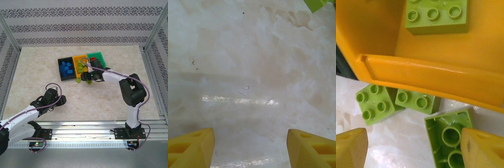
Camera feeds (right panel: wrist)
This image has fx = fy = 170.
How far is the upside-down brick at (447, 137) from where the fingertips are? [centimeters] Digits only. 3.4
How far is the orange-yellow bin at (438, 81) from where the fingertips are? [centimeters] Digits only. 3.6
